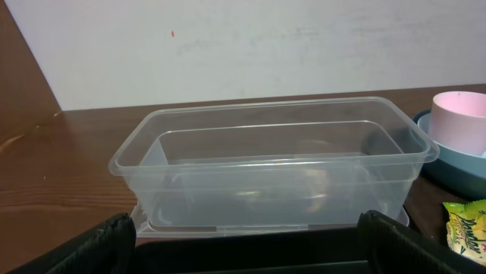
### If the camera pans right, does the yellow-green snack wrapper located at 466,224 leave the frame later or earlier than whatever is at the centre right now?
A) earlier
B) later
B)

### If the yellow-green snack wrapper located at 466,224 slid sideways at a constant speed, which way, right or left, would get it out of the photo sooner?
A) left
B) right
B)

